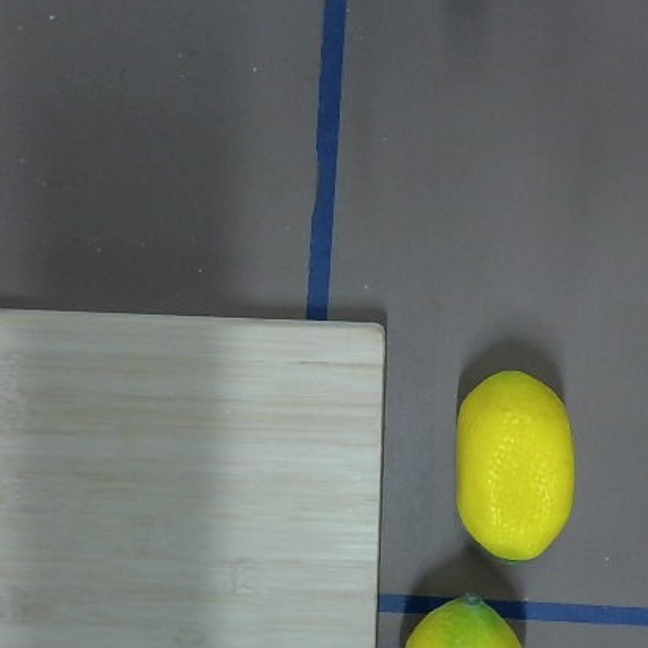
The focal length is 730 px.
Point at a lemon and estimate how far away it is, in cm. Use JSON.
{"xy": [513, 428], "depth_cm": 31.0}
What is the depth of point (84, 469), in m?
0.34
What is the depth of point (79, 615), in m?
0.34
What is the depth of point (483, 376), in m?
0.35
